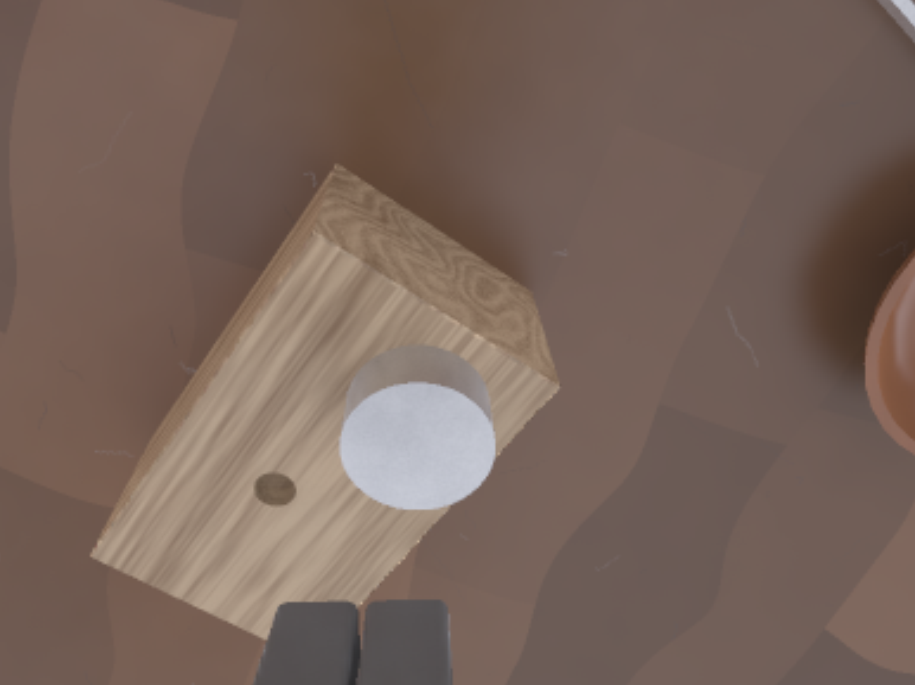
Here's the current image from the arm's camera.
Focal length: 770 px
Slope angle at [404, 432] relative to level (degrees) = 0
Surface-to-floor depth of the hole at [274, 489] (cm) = 0.6
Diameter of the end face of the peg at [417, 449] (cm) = 2.9
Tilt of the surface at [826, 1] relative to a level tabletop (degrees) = 0
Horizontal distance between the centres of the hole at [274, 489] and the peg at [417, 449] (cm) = 3.7
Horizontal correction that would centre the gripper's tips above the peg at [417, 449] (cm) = 1.1
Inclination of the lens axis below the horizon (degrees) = 61
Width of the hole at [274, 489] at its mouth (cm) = 0.9
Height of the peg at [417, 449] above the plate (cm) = 1.4
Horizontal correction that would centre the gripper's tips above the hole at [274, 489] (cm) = 2.7
